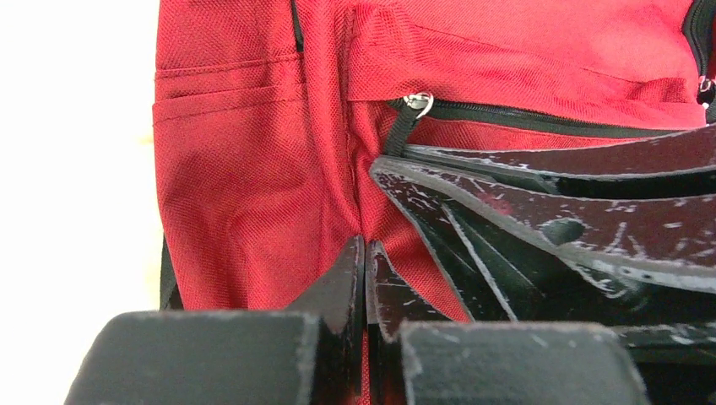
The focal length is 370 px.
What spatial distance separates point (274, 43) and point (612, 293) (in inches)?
5.73

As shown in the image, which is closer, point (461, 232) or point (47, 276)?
point (461, 232)

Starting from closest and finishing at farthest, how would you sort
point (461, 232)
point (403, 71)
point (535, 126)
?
point (461, 232) → point (403, 71) → point (535, 126)

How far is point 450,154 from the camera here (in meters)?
0.130

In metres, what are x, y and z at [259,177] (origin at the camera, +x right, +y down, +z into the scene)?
(-0.045, -0.011, 0.158)

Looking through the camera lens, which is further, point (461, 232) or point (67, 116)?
point (67, 116)

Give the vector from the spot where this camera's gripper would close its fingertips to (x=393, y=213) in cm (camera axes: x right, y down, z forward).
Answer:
(1.3, -1.4, 1.1)

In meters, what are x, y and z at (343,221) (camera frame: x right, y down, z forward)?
(-0.009, 0.008, 0.159)

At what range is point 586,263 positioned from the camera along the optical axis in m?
0.076

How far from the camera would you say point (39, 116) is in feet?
0.506

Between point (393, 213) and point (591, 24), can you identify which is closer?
point (393, 213)

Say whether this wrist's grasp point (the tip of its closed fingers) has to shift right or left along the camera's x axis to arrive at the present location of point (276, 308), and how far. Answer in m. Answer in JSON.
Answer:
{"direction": "left", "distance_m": 0.039}

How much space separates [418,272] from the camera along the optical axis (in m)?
0.165

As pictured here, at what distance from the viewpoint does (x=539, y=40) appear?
190 mm

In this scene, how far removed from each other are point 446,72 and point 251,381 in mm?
157

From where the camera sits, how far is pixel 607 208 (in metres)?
0.081

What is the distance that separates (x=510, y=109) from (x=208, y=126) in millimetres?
137

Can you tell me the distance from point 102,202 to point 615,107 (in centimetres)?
26.9

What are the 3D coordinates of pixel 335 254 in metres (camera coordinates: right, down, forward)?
(-0.012, 0.023, 0.161)

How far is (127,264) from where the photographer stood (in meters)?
0.167

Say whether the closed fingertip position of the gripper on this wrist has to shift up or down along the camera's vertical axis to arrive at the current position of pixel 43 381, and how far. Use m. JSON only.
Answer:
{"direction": "down", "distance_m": 0.057}

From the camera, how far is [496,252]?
0.387ft

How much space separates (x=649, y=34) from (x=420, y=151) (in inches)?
7.59

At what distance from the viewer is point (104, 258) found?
0.163 m

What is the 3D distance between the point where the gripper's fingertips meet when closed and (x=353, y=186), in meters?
0.029

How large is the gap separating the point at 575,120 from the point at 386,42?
10.9cm

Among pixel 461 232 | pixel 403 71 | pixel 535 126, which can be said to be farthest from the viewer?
pixel 535 126
